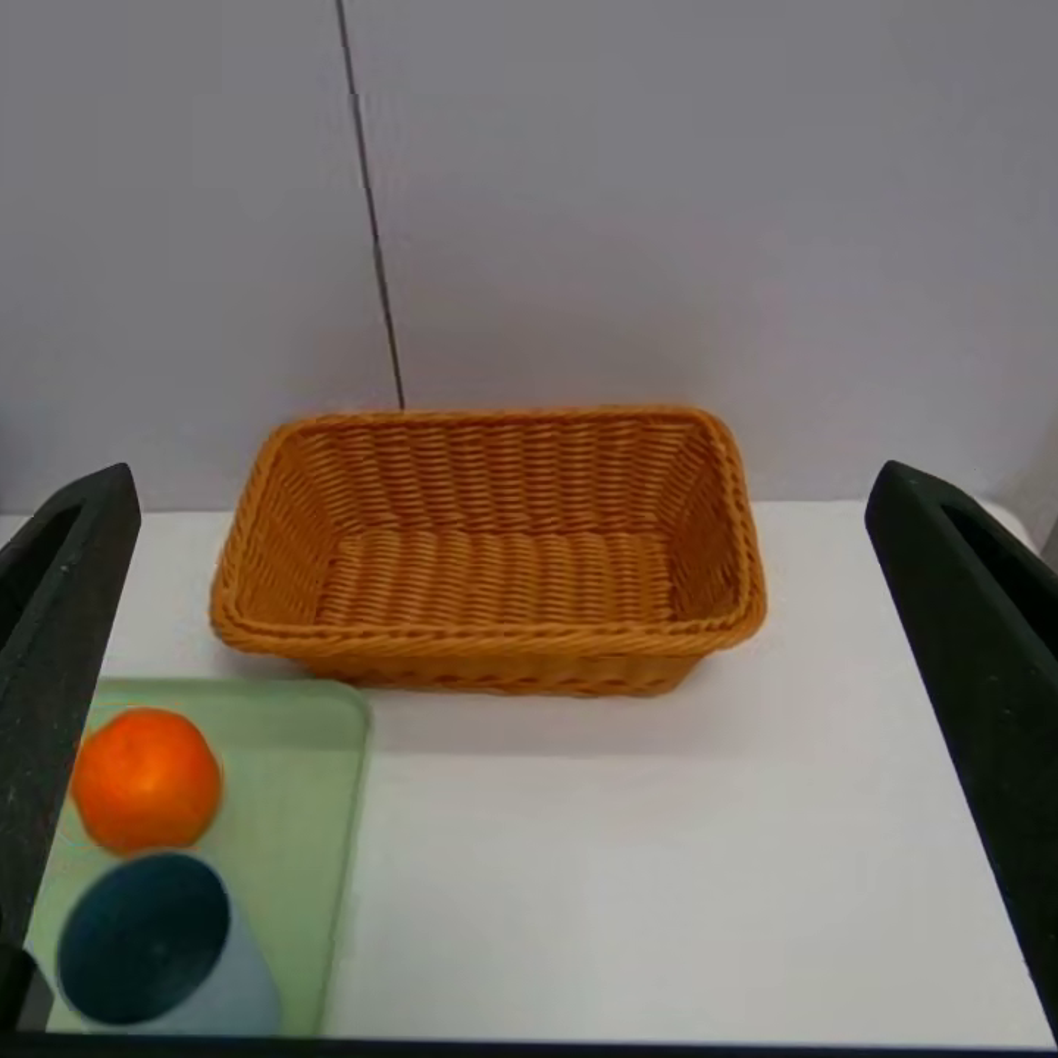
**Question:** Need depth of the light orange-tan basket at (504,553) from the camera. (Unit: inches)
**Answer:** Somewhere near 24.5in.

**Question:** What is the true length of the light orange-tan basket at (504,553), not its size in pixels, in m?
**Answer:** Estimated 0.288m.

